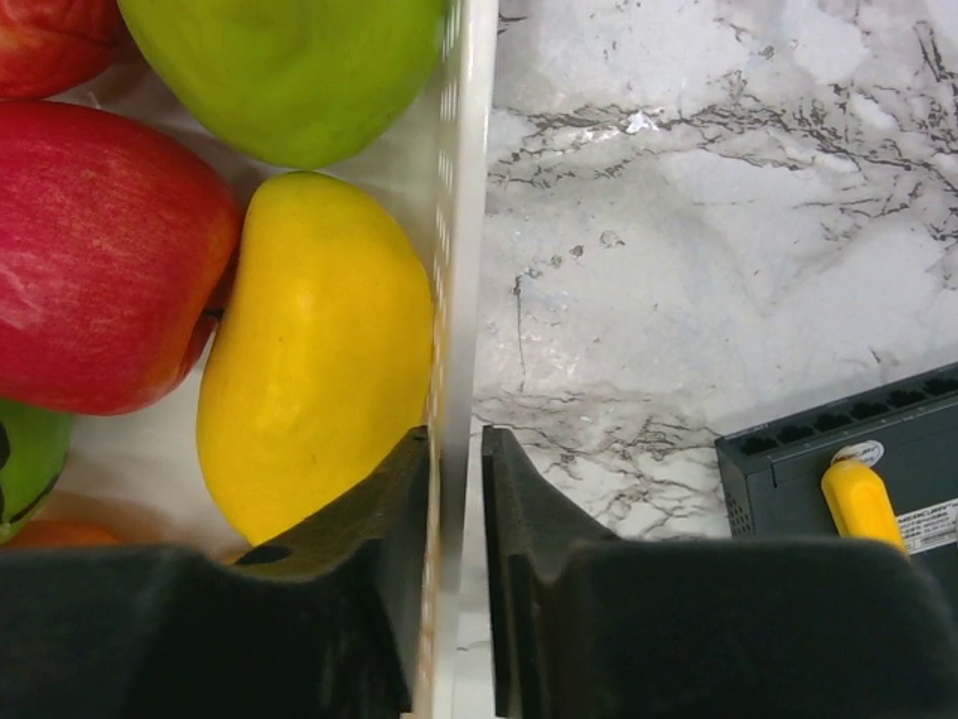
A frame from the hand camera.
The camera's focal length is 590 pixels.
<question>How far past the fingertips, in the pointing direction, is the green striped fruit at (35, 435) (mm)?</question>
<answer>9 millimeters more.</answer>
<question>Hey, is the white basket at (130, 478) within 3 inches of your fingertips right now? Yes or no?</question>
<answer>no</answer>
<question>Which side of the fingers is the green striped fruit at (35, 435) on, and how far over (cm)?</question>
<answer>Looks like 12.0 centimeters to the left.</answer>
